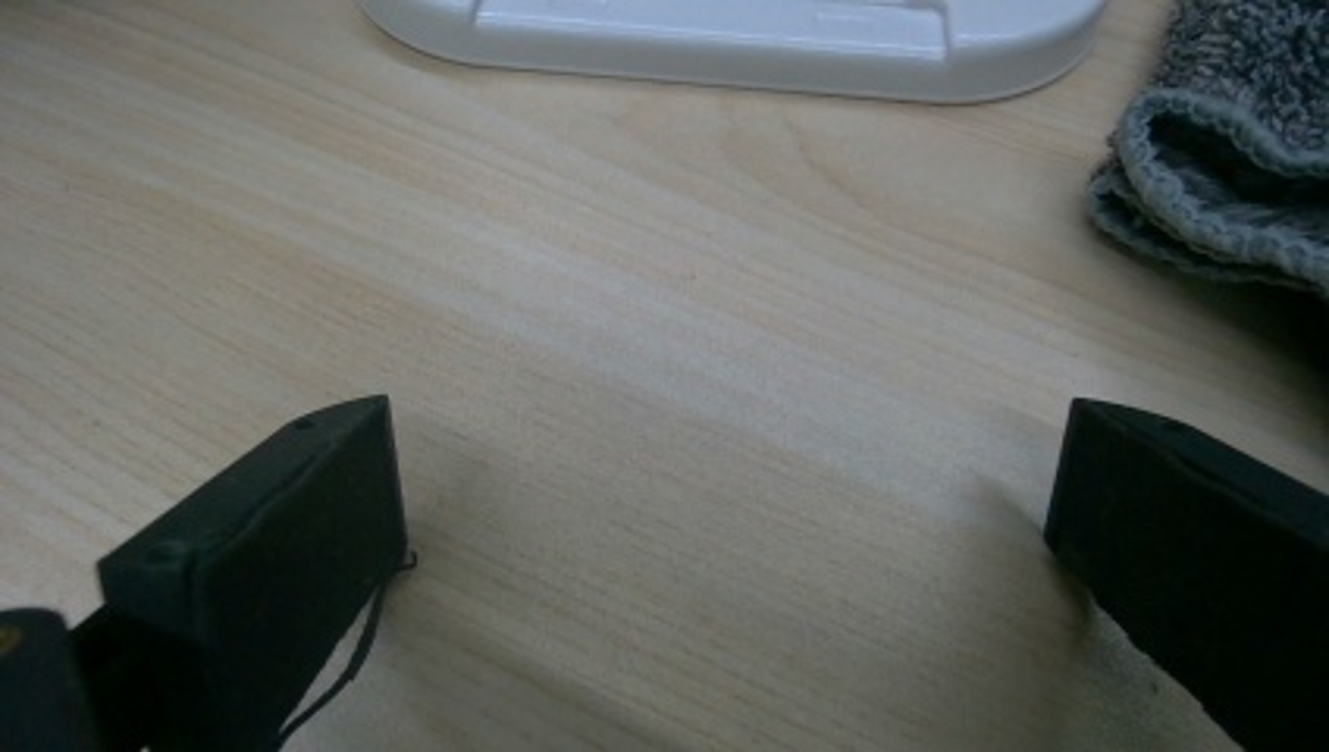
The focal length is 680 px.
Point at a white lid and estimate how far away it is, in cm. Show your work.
Location: (935, 51)
Edge pixels: (424, 51), (1086, 51)
Apparent span = 1086 − 424 = 662 px
Physical span ≈ 13.6 cm
Distance from the camera = focal length × physical span / apparent span = 680 × 13.6 / 662 = 14.0 cm
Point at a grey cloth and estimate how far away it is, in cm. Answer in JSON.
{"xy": [1211, 180], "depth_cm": 10.3}
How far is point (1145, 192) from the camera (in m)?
0.10
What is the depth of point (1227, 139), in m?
0.10
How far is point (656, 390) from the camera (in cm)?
10.9
